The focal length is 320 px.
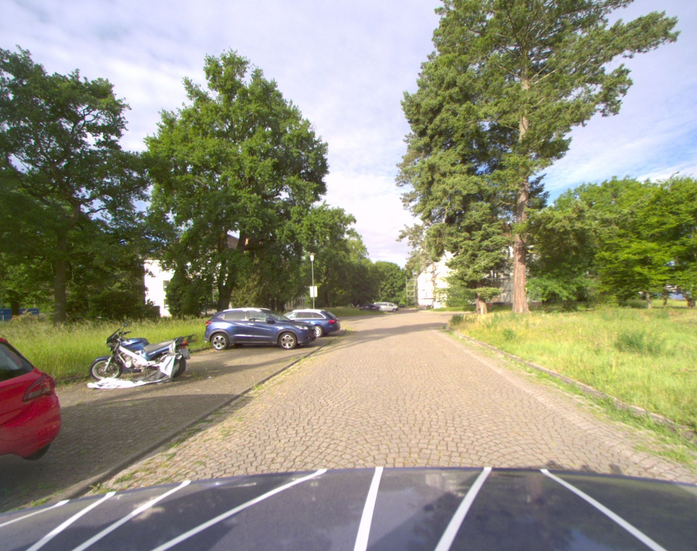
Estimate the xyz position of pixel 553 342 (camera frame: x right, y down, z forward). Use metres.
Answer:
(6.60, 2.14, 9.53)

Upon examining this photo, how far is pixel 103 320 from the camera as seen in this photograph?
30244mm

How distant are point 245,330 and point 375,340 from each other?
223 inches

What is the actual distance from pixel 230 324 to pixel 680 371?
1294 cm

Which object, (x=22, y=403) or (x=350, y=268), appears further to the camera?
(x=350, y=268)

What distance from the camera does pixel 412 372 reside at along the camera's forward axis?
738 cm

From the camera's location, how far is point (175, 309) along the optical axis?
162 ft

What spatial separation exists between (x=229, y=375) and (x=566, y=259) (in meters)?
23.1

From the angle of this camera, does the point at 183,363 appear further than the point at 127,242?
No

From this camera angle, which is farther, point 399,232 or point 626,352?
point 399,232

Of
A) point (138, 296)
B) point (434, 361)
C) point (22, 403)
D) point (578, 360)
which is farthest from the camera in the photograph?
point (138, 296)

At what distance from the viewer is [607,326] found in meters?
12.6

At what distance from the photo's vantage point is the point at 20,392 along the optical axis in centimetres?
338

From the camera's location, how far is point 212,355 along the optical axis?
12.2 metres

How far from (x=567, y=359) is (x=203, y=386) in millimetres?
8360

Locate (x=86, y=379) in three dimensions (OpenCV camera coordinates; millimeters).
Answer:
(-5593, 2266, 7344)

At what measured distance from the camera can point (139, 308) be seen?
32030 mm

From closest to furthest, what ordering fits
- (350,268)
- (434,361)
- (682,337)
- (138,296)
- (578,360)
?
(578,360) < (434,361) < (682,337) < (138,296) < (350,268)

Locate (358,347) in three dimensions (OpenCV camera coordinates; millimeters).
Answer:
(457, 2848, 12388)

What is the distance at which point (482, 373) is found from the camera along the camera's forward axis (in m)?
7.12

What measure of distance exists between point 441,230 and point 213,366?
18793mm

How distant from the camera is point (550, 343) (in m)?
8.67

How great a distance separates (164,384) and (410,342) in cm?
893
